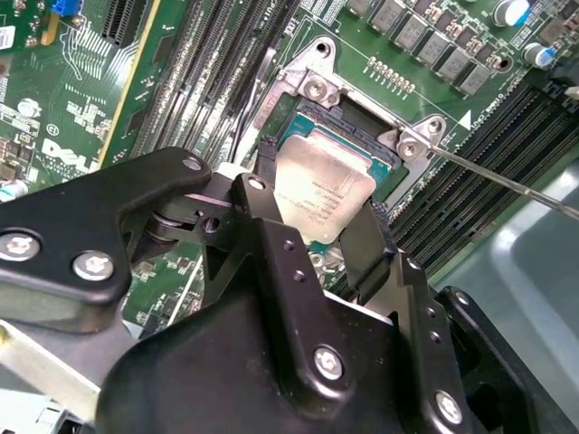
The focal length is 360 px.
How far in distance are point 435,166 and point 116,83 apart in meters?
0.139

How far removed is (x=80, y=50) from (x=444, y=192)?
0.533 feet

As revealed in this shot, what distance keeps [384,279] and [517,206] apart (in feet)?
0.303

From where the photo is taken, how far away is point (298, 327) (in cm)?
6.5

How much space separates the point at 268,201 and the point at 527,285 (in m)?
0.123

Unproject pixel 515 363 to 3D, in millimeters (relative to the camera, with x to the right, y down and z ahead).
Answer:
(60, 39, 93)

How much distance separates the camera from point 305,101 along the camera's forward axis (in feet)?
0.465

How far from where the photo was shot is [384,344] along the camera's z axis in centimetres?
8.4

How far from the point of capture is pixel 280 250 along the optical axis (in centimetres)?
8.3

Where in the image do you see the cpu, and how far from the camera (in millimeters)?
(322,194), 148 millimeters

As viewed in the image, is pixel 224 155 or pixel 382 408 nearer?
pixel 382 408

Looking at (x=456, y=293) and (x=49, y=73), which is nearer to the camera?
(x=456, y=293)

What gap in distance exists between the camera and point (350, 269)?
0.141 metres

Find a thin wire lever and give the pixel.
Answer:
(488, 174)

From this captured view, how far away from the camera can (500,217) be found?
6.69 inches

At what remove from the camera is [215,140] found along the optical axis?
0.500ft

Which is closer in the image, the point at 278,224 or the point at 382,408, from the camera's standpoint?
the point at 382,408

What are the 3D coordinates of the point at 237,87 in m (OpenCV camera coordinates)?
(-0.020, -0.050, 0.141)

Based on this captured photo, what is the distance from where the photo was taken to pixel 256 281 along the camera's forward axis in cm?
8.1
